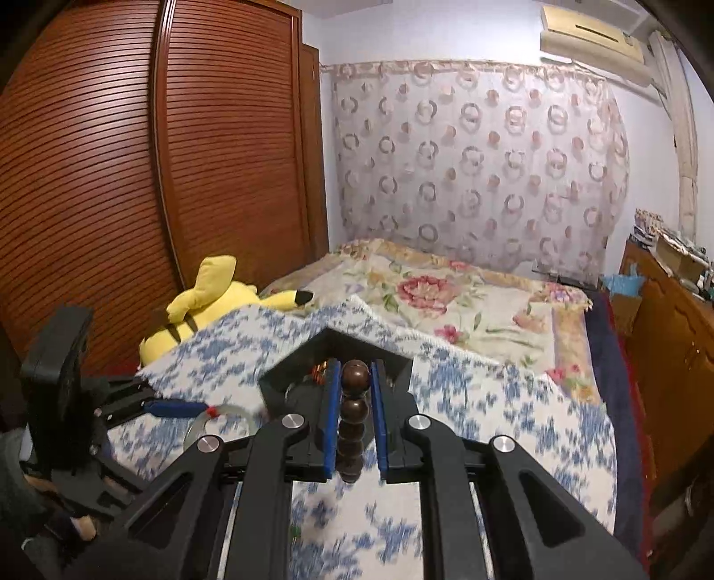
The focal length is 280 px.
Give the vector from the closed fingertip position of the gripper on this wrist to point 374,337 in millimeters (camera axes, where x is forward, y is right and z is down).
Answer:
(635, 52, 65)

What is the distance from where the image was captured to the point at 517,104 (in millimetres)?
1251

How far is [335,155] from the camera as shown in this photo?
82.23 inches

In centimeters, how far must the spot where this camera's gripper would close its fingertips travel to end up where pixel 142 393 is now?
19.3

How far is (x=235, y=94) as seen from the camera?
2.506 ft

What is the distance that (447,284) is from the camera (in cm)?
116.8

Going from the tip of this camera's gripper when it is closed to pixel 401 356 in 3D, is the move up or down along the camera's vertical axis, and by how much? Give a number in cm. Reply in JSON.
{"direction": "down", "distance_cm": 2.7}

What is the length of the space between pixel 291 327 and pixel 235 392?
163mm

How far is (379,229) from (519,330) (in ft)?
5.229

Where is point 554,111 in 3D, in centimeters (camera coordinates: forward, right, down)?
(112.6, 132.5, -126.2)

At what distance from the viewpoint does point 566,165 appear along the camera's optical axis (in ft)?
4.147

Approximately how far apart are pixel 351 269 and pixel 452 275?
471 millimetres

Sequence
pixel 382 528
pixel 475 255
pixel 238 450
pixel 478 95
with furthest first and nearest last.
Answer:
pixel 475 255 > pixel 478 95 > pixel 382 528 > pixel 238 450

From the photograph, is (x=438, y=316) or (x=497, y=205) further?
(x=497, y=205)

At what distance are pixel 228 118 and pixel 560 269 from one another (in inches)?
86.00

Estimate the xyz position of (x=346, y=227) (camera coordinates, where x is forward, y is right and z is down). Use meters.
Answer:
(2.379, -0.080, -0.655)

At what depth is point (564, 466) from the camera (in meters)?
0.198

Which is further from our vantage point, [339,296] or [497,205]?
[497,205]

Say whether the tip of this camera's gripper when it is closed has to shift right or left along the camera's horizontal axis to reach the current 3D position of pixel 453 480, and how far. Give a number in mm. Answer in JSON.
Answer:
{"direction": "right", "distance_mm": 23}

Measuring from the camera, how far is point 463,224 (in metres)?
1.871

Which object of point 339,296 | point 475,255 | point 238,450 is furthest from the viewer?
point 475,255

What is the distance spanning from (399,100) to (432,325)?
172.7 centimetres

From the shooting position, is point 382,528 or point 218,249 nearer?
point 382,528

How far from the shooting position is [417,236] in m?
2.099

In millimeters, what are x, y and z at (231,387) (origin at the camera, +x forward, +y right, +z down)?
(342, -172, 121)

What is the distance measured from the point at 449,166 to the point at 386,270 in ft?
3.473

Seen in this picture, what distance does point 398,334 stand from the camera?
0.842 meters
